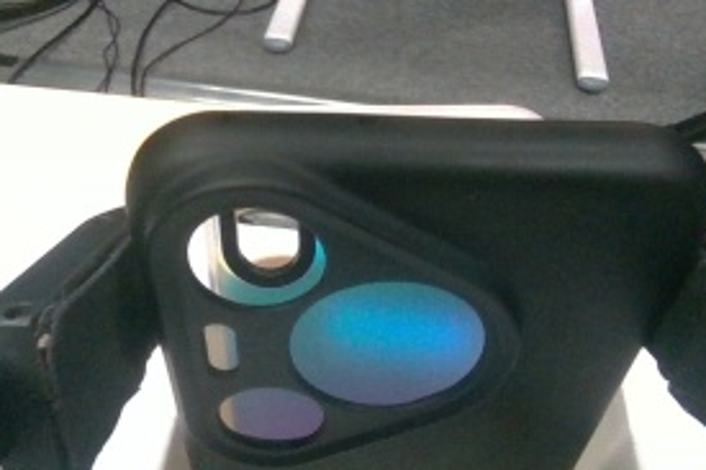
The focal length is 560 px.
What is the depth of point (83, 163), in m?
0.302
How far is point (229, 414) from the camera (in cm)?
9.1
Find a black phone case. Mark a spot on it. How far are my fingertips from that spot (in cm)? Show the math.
Where the fingertips would meet: at (382, 234), depth ≈ 11.2 cm
Black phone case: at (412, 319), depth ≈ 8.2 cm
Forward = object depth − fingertip depth = 8.2 − 11.2 = -3.0 cm
Right of the fingertips ≈ 0.2 cm
Down from the fingertips ≈ 1.1 cm
Distance = √(forward² + right² + down²) = √((-3.0)² + 0.2² + 1.1²) = 3.2 cm
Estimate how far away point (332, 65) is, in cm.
132.6
